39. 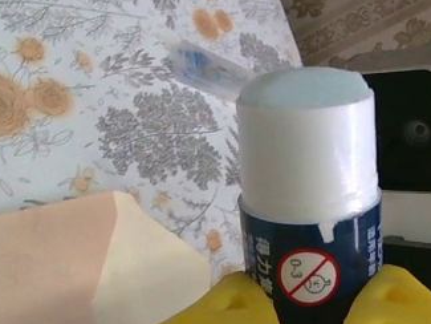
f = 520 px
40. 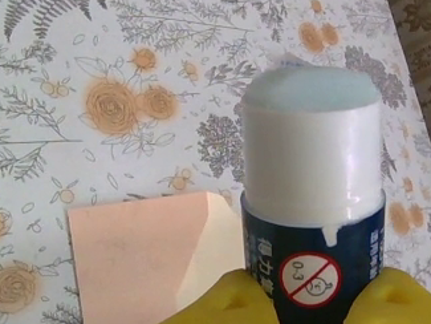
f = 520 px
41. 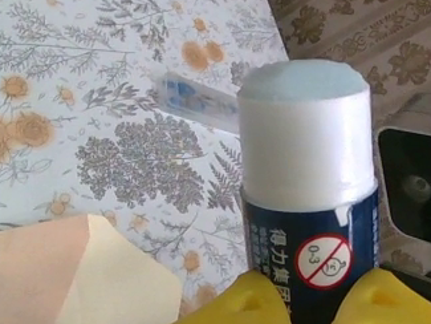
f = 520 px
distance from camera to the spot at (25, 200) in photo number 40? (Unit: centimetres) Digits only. 35.2
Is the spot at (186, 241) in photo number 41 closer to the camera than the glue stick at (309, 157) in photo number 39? No.
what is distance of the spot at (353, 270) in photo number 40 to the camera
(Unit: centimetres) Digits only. 8.2
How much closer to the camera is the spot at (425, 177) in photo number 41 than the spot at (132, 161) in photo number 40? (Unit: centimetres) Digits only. 26.5
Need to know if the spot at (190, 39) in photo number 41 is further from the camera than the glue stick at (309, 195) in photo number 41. Yes.
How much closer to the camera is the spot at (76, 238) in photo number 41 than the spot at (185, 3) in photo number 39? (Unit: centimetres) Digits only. 13.6
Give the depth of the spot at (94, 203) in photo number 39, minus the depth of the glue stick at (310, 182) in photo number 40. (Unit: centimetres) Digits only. 31.9
